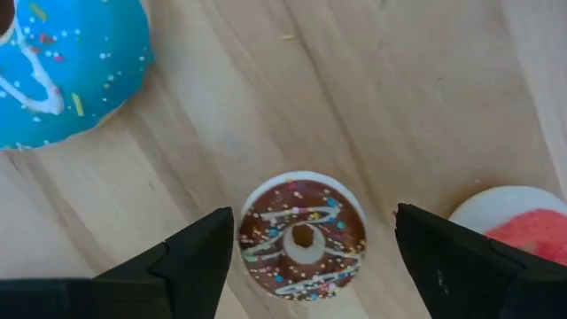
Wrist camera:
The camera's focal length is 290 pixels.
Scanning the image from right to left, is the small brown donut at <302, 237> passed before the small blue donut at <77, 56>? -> Yes
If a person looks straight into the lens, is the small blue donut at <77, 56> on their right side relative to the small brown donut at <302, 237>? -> Yes
